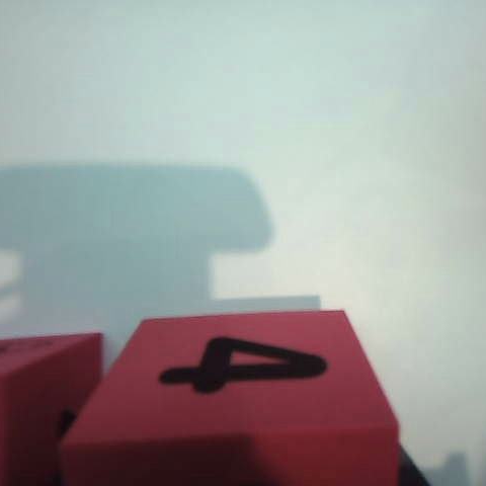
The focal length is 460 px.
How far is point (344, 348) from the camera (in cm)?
9.7
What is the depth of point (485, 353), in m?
0.141
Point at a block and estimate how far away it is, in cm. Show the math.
Location: (263, 399)
Endpoints: (91, 398), (386, 398)
Size in the image = 386 - 91 = 295 px
Actual size ≈ 5.0 cm
Distance = focal length × actual size / size in the image = 460 × 5.0 / 295 = 7.8 cm
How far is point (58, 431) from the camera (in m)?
0.108
